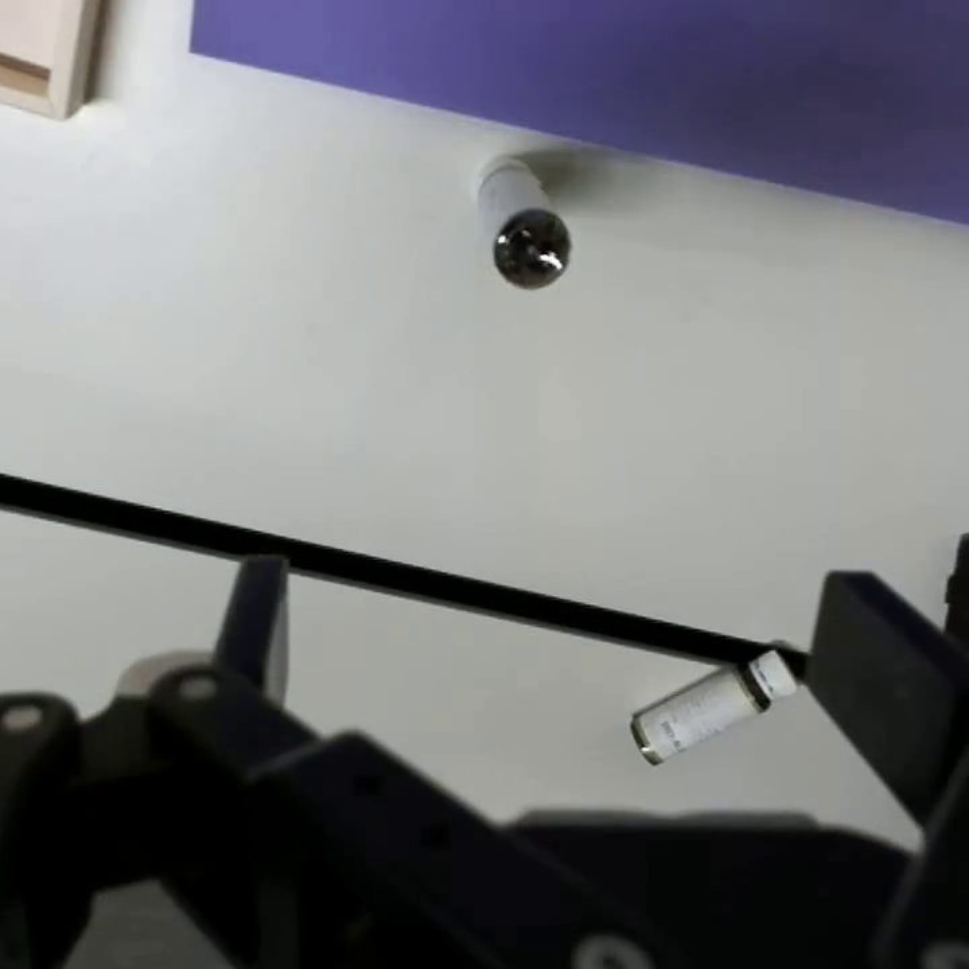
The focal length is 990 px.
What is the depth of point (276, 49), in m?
0.336
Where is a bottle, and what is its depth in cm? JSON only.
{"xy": [722, 701], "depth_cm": 47.4}
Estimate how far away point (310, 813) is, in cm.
8.8
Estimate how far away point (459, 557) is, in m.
0.448
